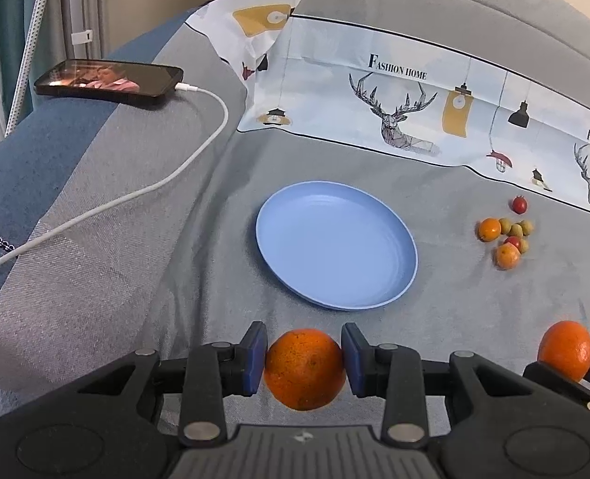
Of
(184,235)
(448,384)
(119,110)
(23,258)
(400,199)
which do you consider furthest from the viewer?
(400,199)

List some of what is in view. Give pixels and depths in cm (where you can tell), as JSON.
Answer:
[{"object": "phone", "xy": [109, 84], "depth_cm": 28.2}, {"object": "white charging cable", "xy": [135, 196]}, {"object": "empty blue plate", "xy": [337, 245], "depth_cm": 41.8}]

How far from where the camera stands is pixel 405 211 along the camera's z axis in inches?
19.58

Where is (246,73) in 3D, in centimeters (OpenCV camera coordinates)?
(-8.8, -29.9, 57.2)

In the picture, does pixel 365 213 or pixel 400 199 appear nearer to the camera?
pixel 365 213

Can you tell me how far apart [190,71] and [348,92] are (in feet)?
1.284

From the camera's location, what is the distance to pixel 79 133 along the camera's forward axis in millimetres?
241

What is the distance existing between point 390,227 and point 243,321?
230mm

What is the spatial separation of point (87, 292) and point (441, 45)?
0.727m

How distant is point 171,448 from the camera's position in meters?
0.055

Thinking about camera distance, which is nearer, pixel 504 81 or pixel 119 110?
pixel 119 110

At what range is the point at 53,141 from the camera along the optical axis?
0.229 metres

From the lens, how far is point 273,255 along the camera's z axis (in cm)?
38.4

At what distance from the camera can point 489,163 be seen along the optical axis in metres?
0.630

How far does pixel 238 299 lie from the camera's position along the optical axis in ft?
1.121

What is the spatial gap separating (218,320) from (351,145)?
402mm

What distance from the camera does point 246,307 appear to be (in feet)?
1.109

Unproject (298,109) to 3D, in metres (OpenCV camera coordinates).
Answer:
(0.005, -0.252, 0.644)
